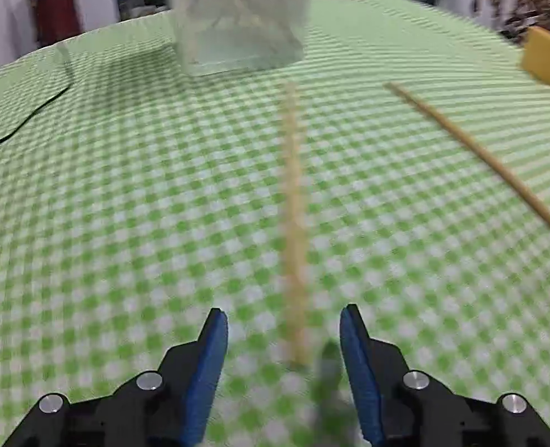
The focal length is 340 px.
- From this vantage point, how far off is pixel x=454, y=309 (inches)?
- around 5.4 inches
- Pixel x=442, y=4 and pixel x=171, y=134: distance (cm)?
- around 293.8 centimetres
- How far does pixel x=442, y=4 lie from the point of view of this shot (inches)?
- around 83.4 inches
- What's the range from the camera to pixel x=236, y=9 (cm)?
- around 26.6 centimetres
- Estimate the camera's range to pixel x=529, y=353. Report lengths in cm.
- around 11.9 centimetres
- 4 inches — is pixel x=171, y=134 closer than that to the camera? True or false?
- false
